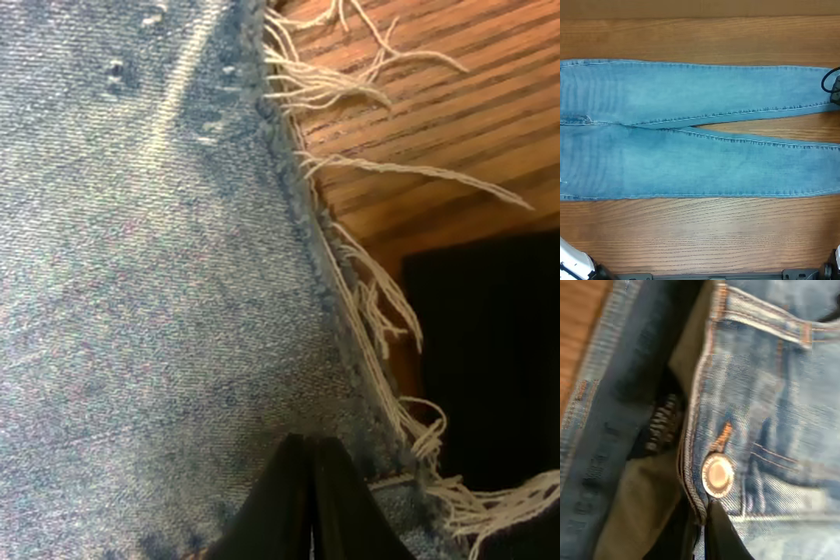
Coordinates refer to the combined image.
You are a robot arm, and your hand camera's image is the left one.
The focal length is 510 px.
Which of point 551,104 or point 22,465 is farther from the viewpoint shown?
point 22,465

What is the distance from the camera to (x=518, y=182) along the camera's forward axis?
88 mm

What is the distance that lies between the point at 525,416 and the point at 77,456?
8.7 cm

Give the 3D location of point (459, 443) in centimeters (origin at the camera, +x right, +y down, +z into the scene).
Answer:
(3.3, 3.0, 9.1)

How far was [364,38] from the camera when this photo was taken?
8.9 cm

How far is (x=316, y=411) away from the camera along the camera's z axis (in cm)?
9.1

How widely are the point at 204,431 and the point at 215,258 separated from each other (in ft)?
0.106

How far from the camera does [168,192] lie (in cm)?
9.2

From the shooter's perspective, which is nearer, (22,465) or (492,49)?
(492,49)

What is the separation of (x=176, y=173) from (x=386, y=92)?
1.59 inches

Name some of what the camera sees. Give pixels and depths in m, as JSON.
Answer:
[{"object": "black cloth", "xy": [532, 358], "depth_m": 0.089}, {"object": "denim", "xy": [50, 280], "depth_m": 0.101}, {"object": "frayed hem", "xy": [361, 296], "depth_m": 0.089}]

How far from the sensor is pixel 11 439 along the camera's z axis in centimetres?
10.7

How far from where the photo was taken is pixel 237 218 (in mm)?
90

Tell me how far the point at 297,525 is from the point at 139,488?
1.85 inches

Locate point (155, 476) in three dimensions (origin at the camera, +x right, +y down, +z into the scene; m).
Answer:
(-0.024, 0.038, 0.098)

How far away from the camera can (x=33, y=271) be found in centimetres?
10.2

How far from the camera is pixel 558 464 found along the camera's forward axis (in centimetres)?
8.9
